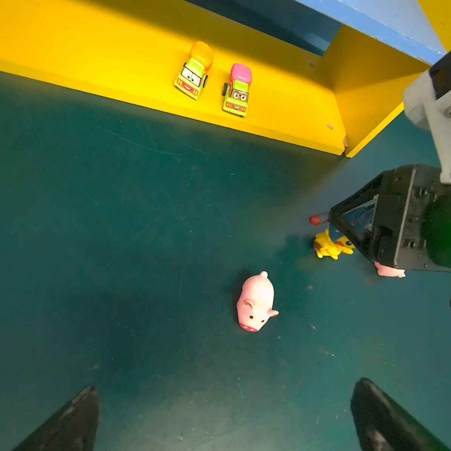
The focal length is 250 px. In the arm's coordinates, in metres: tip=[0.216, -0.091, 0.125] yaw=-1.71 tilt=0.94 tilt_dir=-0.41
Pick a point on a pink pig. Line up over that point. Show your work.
Pink pig: at (255, 301)
Where the gripper would land: (169, 384)
Gap right in the image ≈ 0.064 m
Gap up in the image ≈ 0.058 m
Image right, in the arm's axes = (cos(yaw), sin(yaw)) = (cos(-1.71), sin(-1.71)) = (-0.139, -0.990)
Image up, in the arm's axes = (-sin(yaw), cos(yaw)) = (0.990, -0.139)
Move = gap right × image right + gap up × image up = 0.064 × (-0.139, -0.990) + 0.058 × (0.990, -0.139) = (0.049, -0.071) m
New position = tip + move = (0.216, -0.091) + (0.049, -0.071) = (0.265, -0.162) m
Distance to move = √(0.049² + (-0.071)²) = 0.086 m
Already lined up (within 0.02 m)? 0.086 ≥ 0.02, so no
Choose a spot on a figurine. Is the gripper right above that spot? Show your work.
Figurine: at (190, 82)
Where the gripper would land: (169, 384)
Gap right in the image ≈ -0.007 m (measured parallel to the ground, though from here the point appears right of the landing spot)
Gap up in the image ≈ 0.274 m
Image right, in the arm's axes = (cos(yaw), sin(yaw)) = (cos(-1.71), sin(-1.71)) = (-0.139, -0.990)
Image up, in the arm's axes = (-sin(yaw), cos(yaw)) = (0.990, -0.139)
Move = gap right × image right + gap up × image up = -0.007 × (-0.139, -0.990) + 0.274 × (0.990, -0.139) = (0.272, -0.031) m
New position = tip + move = (0.216, -0.091) + (0.272, -0.031) = (0.488, -0.122) m
Distance to move = √(0.272² + (-0.031)²) = 0.274 m
Lined up (within 0.02 m)? 0.274 ≥ 0.02, so no
